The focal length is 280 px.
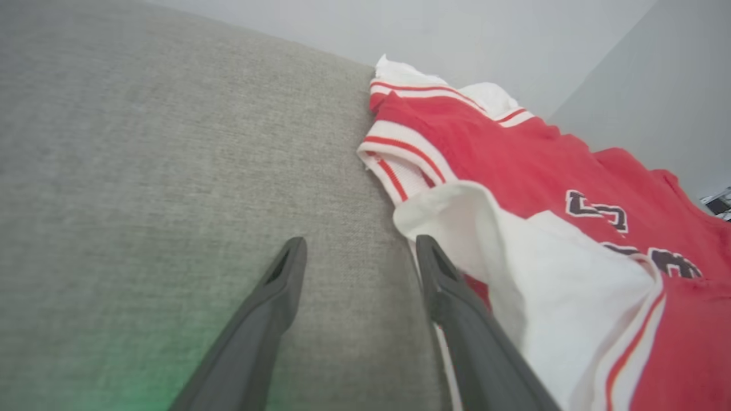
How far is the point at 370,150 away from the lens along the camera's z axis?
13.8 cm

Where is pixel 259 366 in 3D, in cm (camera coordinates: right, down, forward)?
(-2.3, 4.0, 6.2)

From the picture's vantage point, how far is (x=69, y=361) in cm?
6.7

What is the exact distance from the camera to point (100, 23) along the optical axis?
16.3 cm

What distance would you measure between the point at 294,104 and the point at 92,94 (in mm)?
93

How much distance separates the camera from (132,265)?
0.085 m

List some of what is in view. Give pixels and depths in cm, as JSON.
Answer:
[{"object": "pale wall", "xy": [456, 35], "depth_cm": 43.7}]

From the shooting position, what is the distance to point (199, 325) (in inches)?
3.20

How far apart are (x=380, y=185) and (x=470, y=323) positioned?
0.082 m

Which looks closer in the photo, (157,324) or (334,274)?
(157,324)

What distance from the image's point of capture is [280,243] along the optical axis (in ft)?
0.342

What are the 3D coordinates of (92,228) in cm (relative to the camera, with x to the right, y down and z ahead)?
(-8.8, 1.2, 8.8)

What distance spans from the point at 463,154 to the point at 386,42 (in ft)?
1.174

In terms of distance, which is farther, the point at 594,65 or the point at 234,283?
the point at 594,65

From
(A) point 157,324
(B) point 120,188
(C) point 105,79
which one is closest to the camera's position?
(A) point 157,324

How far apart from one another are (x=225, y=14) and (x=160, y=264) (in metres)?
0.410

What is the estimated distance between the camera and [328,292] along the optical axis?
98 millimetres

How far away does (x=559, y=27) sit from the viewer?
44.0 cm
